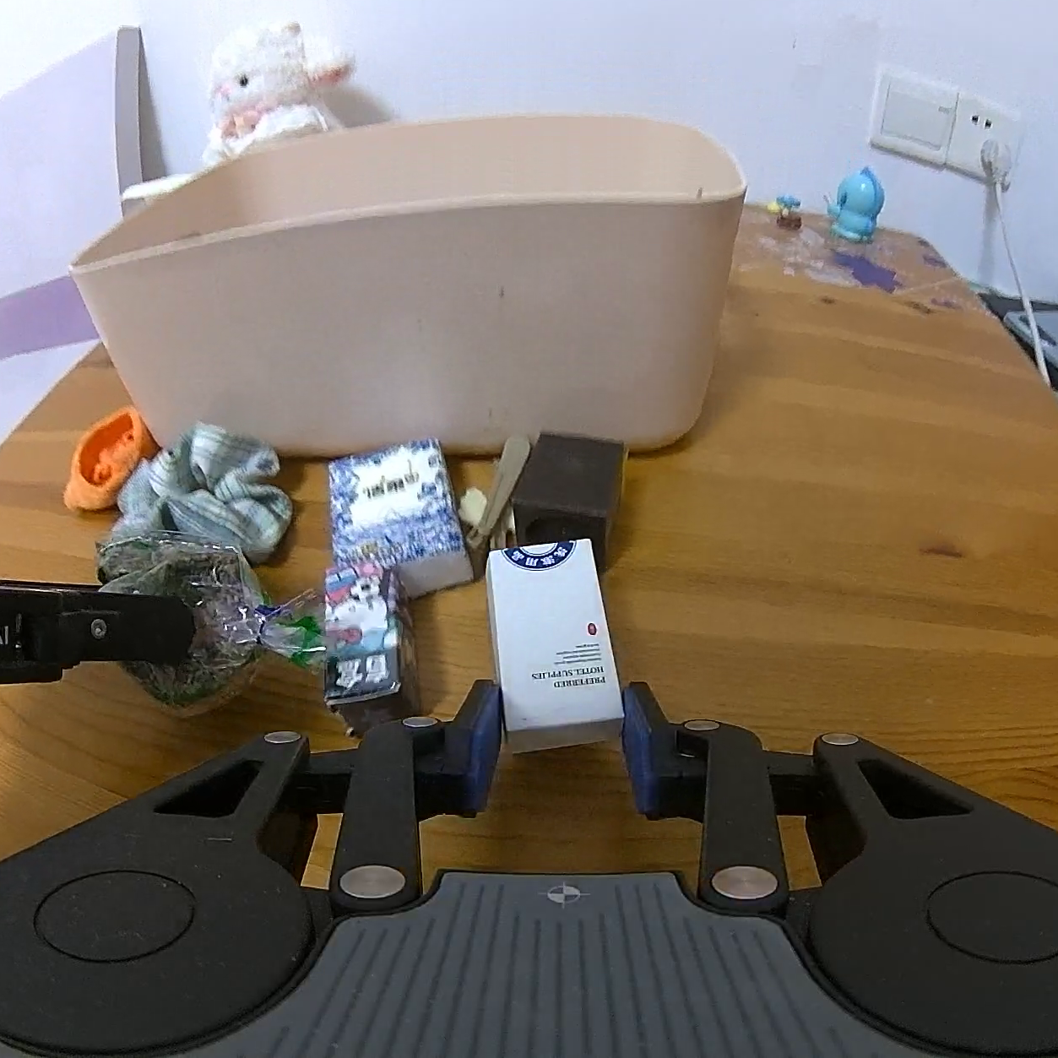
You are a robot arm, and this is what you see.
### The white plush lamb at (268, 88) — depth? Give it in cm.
40.7 centimeters

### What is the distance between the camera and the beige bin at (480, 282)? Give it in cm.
19.7 centimeters

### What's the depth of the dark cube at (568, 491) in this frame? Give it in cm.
21.4 centimeters

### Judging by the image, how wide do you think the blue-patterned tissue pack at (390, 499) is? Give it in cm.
4.6 centimeters

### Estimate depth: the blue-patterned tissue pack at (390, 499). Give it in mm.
226 millimeters

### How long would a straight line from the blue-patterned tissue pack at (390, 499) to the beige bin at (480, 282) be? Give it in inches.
3.3 inches

